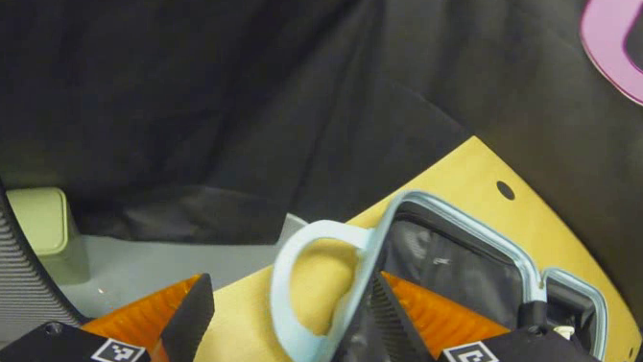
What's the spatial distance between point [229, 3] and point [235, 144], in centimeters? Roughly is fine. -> 44 centimeters
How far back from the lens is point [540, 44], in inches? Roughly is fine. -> 19 inches
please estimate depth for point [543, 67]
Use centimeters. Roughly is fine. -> 49 centimeters
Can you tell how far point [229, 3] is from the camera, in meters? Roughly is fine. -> 0.39 meters
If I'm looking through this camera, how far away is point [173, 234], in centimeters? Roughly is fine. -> 90 centimeters
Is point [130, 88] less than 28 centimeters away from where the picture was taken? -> no
